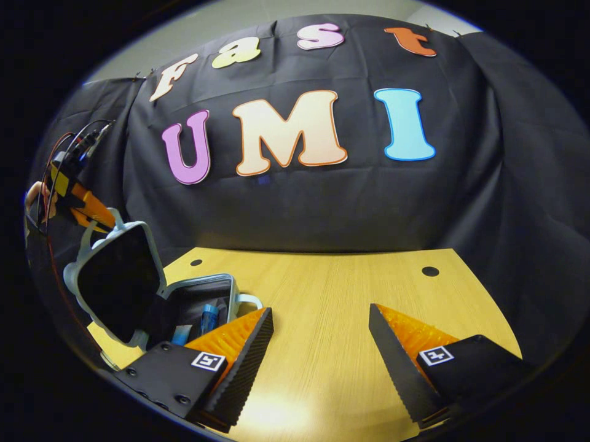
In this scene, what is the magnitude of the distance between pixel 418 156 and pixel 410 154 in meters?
0.031

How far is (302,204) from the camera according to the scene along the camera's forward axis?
63.8 cm

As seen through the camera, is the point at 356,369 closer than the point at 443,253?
Yes

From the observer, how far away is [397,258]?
569 mm

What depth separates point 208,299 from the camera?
0.474 metres

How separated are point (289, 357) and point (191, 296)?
35.0 centimetres

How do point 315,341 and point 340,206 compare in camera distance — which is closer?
point 315,341

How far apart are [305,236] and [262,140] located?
40.2 centimetres

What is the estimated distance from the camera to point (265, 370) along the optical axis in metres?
0.267

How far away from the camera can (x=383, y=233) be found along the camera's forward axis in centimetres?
60.1

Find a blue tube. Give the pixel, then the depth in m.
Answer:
(209, 318), 0.388 m

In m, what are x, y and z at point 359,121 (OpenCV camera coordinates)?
(0.193, -0.359, 0.515)

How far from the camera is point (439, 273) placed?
0.442 meters

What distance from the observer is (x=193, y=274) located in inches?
25.56

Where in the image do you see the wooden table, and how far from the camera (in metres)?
(326, 344), 0.320 metres

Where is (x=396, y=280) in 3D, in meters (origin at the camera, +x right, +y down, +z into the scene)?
(0.281, 0.190, 0.471)

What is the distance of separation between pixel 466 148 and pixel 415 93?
0.909ft

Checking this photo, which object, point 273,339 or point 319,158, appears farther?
point 319,158

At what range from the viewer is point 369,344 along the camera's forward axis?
296 mm
